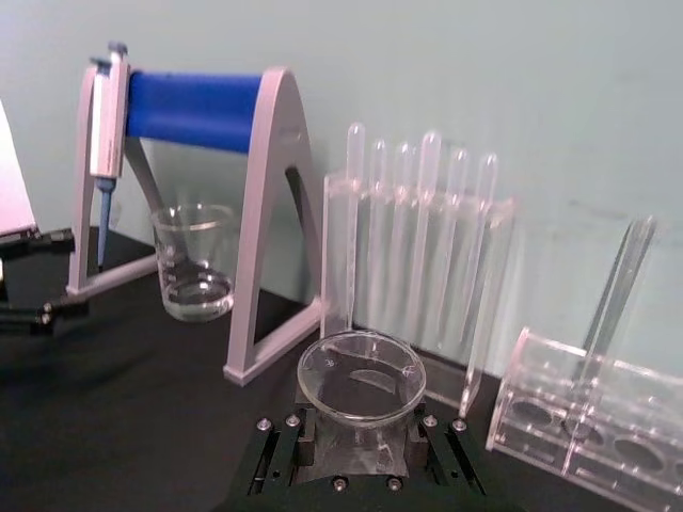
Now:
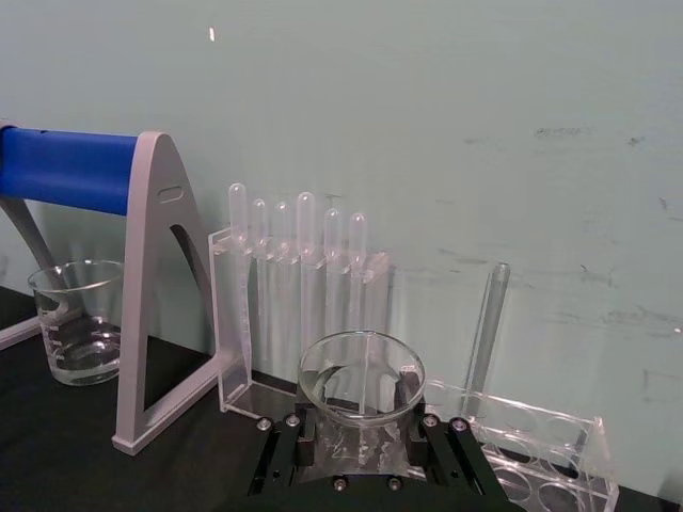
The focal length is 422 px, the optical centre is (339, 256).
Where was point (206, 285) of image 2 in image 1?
[312, 231]
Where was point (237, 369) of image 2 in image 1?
[338, 316]
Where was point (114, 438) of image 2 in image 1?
[226, 368]
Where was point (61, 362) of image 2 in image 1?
[173, 296]
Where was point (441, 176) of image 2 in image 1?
[583, 118]
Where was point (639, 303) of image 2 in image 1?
out of view
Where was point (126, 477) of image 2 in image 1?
[238, 404]
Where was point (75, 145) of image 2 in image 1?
[199, 85]
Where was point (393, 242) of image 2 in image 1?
[516, 192]
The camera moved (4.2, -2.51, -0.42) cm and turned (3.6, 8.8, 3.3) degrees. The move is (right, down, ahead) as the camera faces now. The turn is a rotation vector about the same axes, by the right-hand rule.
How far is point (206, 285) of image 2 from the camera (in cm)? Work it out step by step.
Match in image 1: (312, 231)
Lens distortion: small
Without the rotation = (312, 231) rotated by (-3.6, -8.8, -3.3) degrees = (245, 261)
Shift in x = 245 - 206 = 39 px
Pixels from centre = 245 - 339 = -94 px
Depth = (focal length · move right - pixels from centre · move ahead) / shift = (422 · 4.2 - (-94) · (-0.42)) / 39 = (1772.4 - 39.48) / 39 = 1732.92 / 39 = 44.4 cm
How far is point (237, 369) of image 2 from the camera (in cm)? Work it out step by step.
Match in image 1: (338, 316)
Lens distortion: small
Without the rotation = (338, 316) rotated by (-3.6, -8.8, -3.3) degrees = (277, 346)
Shift in x = 277 - 237 = 40 px
Pixels from centre = 277 - 339 = -62 px
Depth = (focal length · move right - pixels from centre · move ahead) / shift = (422 · 4.2 - (-62) · (-0.42)) / 40 = (1772.4 - 26.04) / 40 = 1746.36 / 40 = 43.7 cm
